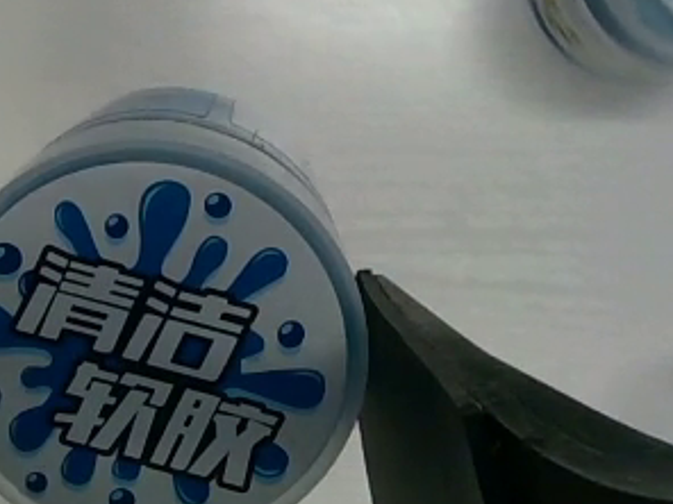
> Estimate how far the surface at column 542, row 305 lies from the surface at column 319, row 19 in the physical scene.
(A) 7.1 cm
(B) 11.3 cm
(B)
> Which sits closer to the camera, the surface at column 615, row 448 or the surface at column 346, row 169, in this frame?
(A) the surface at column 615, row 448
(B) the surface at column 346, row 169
(A)
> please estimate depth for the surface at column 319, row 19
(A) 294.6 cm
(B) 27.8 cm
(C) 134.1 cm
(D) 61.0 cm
(B)
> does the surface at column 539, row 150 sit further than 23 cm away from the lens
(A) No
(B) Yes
(B)
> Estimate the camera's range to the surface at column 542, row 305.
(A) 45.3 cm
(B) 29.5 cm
(B)
